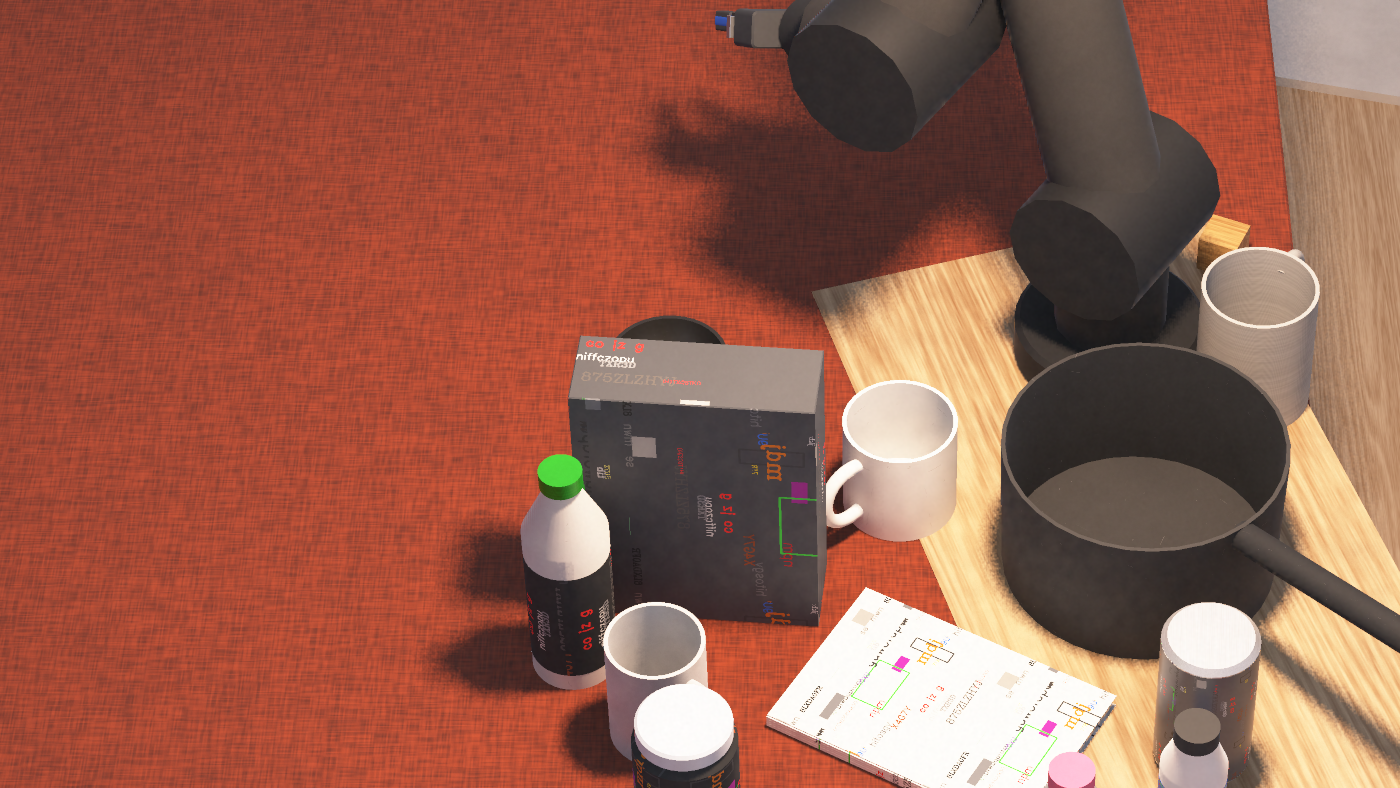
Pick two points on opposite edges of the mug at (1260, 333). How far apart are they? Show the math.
True span: about 8.4 cm
Edge pixels: (1198, 327), (1314, 339)
Apparent span = sqrt((1314 - 1198)^2 + (339 - 327)^2) = 117 px
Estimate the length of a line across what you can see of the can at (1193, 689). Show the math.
True span: about 6.5 cm
Edge pixels: (1157, 686), (1255, 696)
Apparent span = sqrt((1255 - 1157)^2 + (696 - 686)^2) = 99 px
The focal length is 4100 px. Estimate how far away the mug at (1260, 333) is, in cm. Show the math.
Depth = focal length * true span / apparent span = 4100 * 8.4 / 117 = 294.4 cm
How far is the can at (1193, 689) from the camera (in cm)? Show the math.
Depth = focal length * true span / apparent span = 4100 * 6.5 / 99 = 269.2 cm
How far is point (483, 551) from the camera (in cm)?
294.5
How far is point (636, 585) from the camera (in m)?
2.88
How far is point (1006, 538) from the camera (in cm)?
287.7
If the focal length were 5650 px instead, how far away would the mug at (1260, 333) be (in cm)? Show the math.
Depth = focal length * true span / apparent span = 5650 * 8.4 / 117 = 405.6 cm
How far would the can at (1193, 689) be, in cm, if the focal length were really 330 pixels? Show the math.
Depth = focal length * true span / apparent span = 330 * 6.5 / 99 = 21.7 cm
